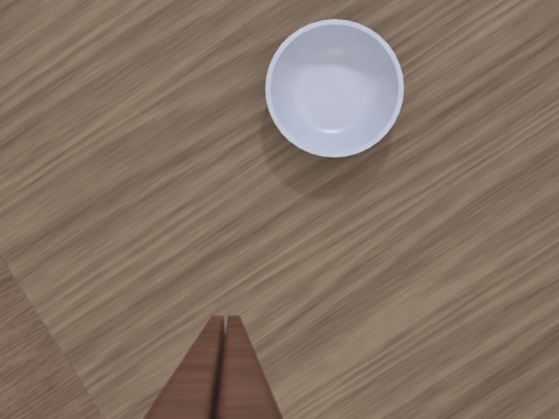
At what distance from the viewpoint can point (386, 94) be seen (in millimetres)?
314

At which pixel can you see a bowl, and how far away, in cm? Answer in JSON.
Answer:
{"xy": [334, 88], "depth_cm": 32.3}

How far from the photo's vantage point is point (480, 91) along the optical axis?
0.325 meters

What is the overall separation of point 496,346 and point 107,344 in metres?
0.245

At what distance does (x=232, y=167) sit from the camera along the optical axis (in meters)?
0.328

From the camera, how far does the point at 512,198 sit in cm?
32.4

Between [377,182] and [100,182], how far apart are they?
0.577 ft

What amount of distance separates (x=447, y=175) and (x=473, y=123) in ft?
0.121

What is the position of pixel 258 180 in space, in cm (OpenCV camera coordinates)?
(-1.4, -1.9, 32.8)

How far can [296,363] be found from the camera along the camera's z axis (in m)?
0.327

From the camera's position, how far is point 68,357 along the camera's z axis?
0.330 m

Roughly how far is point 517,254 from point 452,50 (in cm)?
13.5

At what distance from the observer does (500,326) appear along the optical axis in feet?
1.064

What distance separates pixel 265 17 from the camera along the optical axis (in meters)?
0.328

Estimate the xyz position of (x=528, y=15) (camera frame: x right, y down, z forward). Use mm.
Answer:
(156, -122, 325)
